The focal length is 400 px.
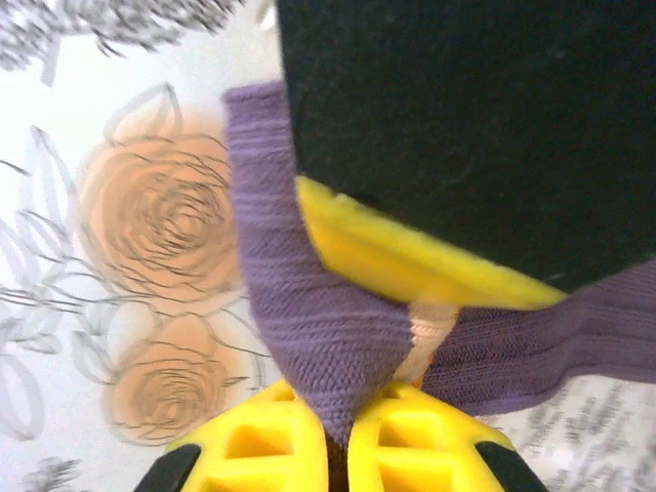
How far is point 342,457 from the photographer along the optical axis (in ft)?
0.23

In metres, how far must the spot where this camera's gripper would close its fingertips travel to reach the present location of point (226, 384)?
0.03

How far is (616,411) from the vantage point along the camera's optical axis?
175mm

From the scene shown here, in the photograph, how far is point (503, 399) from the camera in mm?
124

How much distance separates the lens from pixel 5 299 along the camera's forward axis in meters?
0.08

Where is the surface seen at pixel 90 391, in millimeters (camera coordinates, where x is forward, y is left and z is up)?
(87, 53, -32)

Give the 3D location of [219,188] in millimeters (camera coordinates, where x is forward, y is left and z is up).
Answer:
(88, 24, 13)

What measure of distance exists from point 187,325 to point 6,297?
0.04 m

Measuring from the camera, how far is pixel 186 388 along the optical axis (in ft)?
0.31

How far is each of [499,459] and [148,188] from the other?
0.262 feet

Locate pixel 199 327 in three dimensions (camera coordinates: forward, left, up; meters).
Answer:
(0.093, 0.031, -0.019)

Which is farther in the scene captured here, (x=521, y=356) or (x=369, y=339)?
(x=521, y=356)

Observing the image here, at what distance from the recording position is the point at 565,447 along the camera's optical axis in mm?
166

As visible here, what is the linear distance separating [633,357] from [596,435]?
0.141 ft

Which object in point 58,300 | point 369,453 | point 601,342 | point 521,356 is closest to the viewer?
point 369,453

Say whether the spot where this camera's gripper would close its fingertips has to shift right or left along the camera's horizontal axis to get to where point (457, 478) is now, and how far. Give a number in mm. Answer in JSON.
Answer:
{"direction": "right", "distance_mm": 17}

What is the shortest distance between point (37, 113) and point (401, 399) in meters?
0.09

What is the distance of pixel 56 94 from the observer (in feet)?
0.24

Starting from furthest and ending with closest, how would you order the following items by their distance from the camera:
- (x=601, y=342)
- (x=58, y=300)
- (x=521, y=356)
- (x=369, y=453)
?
1. (x=601, y=342)
2. (x=521, y=356)
3. (x=58, y=300)
4. (x=369, y=453)

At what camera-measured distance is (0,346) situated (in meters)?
0.08

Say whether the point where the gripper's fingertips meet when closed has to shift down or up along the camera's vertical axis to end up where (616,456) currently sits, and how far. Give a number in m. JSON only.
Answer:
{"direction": "down", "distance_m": 0.063}

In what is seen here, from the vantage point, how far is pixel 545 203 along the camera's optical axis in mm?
38

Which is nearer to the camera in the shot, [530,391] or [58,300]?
[58,300]

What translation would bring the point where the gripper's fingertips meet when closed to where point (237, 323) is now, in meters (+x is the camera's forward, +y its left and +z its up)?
(0.004, 0.024, 0.017)

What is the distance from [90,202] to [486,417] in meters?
0.14

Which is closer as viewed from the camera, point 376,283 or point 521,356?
point 376,283

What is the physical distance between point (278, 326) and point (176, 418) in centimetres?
4.7
